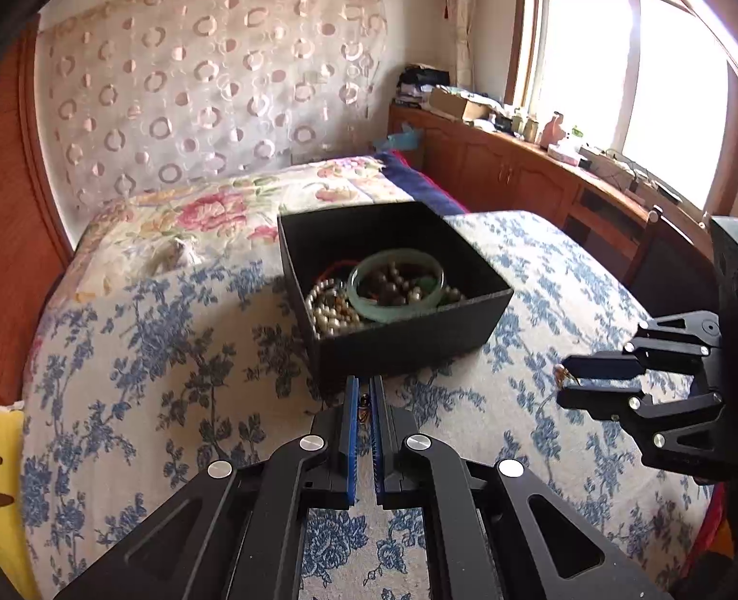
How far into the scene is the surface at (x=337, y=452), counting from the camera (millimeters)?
About 76 millimeters from the camera.
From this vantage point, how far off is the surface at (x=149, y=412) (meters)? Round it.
Looks like 0.14 meters.
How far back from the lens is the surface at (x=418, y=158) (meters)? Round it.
1.75 meters.
